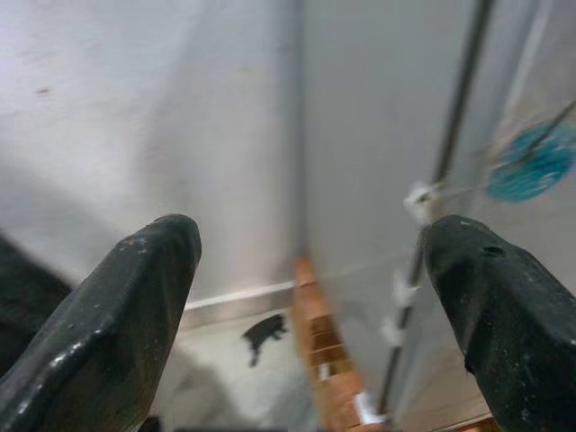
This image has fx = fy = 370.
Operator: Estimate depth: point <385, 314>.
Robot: Maybe 473 millimeters.
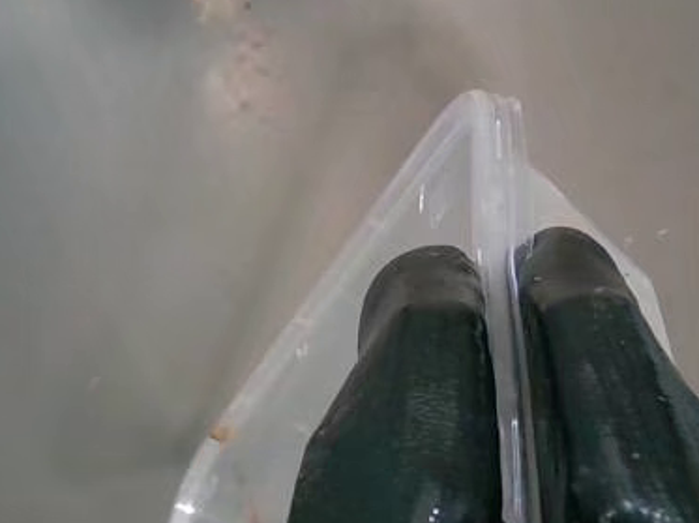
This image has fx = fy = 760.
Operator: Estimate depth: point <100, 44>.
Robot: Maybe 178 millimeters.
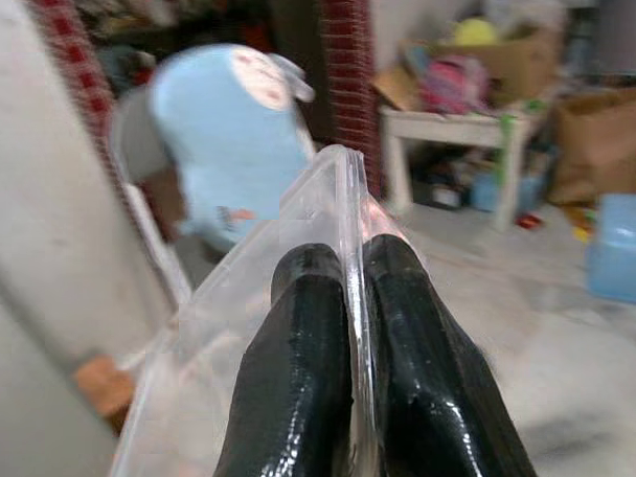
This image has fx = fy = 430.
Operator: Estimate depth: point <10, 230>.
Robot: Maybe 885 millimeters.
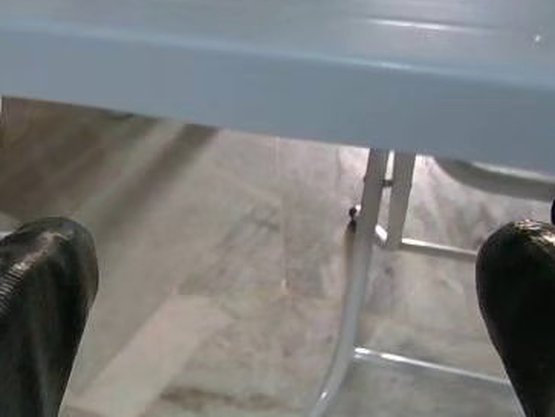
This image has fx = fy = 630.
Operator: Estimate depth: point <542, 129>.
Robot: Maybe 240 millimeters.
